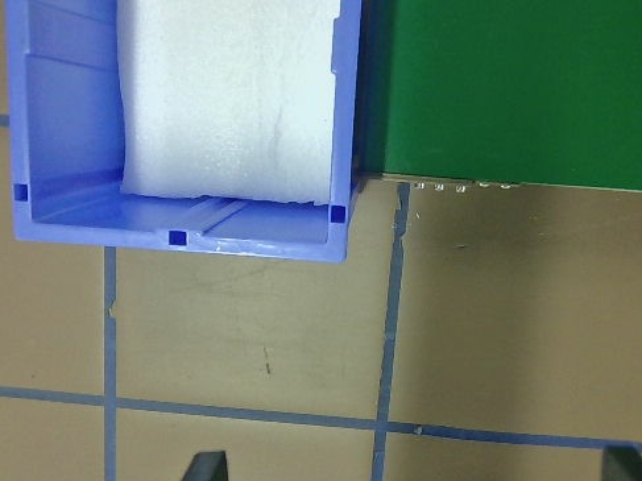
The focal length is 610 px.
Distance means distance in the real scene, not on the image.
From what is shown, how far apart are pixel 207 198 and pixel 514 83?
0.779 feet

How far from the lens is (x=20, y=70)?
0.363 metres

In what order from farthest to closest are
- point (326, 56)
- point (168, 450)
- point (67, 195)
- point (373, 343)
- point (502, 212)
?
point (168, 450)
point (373, 343)
point (502, 212)
point (326, 56)
point (67, 195)

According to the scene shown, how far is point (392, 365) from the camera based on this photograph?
52.2 centimetres

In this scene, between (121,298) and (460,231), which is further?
(121,298)

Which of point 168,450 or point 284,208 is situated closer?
point 284,208

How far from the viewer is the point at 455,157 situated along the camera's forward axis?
1.343ft

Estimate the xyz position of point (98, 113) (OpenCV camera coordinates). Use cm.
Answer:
(-15.7, -9.0, 44.5)

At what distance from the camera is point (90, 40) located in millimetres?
429

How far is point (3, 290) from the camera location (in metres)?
0.545

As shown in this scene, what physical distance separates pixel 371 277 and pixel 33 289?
0.290 meters

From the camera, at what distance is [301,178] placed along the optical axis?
46.3 centimetres

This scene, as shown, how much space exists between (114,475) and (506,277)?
0.395m

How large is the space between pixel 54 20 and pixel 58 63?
0.026m

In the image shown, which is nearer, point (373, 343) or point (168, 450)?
point (373, 343)

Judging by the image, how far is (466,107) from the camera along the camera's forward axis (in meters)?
0.403

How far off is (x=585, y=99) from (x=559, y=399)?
260 mm

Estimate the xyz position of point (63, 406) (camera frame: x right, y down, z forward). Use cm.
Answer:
(-22.9, 14.8, 56.1)

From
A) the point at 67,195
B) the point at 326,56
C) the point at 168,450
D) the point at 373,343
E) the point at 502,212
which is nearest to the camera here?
the point at 67,195

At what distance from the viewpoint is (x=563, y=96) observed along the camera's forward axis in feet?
1.299

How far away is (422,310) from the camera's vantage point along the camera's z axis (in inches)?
20.06

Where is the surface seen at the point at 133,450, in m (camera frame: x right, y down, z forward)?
(-0.168, 0.189, 0.562)

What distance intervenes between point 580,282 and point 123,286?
0.384 m
